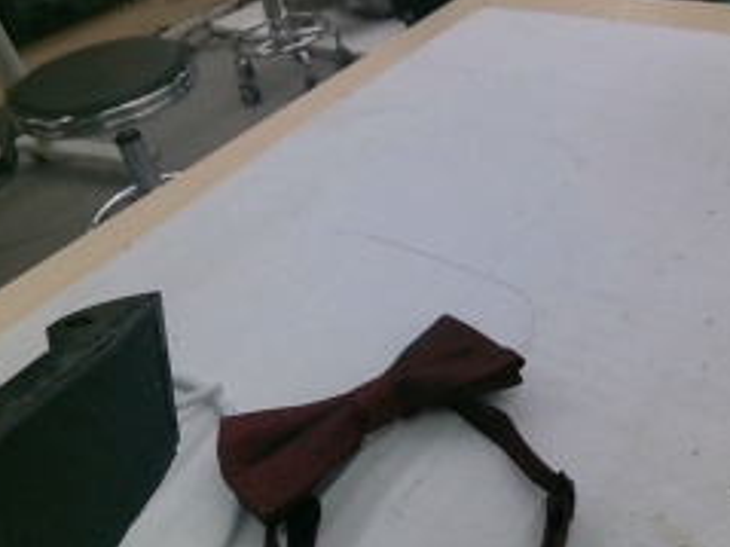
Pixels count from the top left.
Point (505, 377) is how far from the camera?
1. 25 cm 2. 98 cm 3. 194 cm 4. 50 cm
1
Depth of point (462, 362) from the viewer?
1. 11 cm 2. 26 cm 3. 17 cm
2
what's the real distance point (383, 157) to point (685, 169)
1. 18 cm 2. 36 cm
1
Is point (456, 25) in excess of 100 cm from the lens?
1. Yes 2. No
2
Distance from point (462, 362) to point (456, 25)?
1. 87 cm 2. 41 cm
2
Say the depth of point (383, 157).
1. 43 cm 2. 265 cm 3. 79 cm 4. 145 cm
1
Point (297, 56) vs point (407, 132): is the first one farther from the camera?
1. No 2. Yes
2
Distance from point (505, 377) to point (297, 56)?
1. 328 cm 2. 212 cm
2
